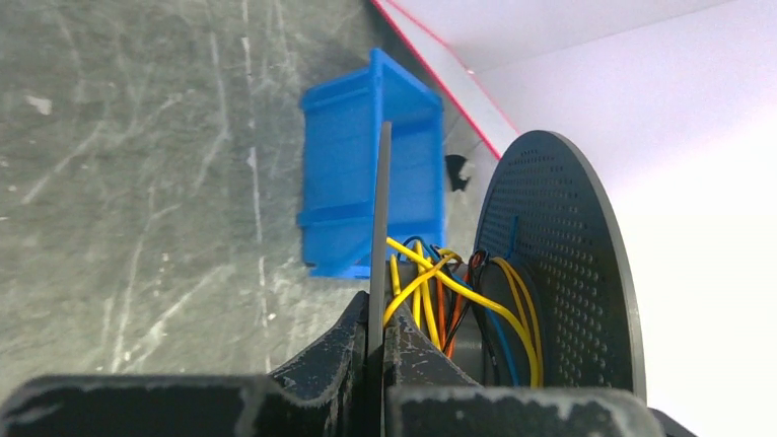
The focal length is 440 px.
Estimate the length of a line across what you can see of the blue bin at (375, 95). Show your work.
Actual size ≈ 17.5 cm
Edge pixels: (304, 163), (442, 163)
Apparent size = 442 − 304 = 138 px
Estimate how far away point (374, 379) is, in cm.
9.9
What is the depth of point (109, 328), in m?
0.326
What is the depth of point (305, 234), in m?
0.500
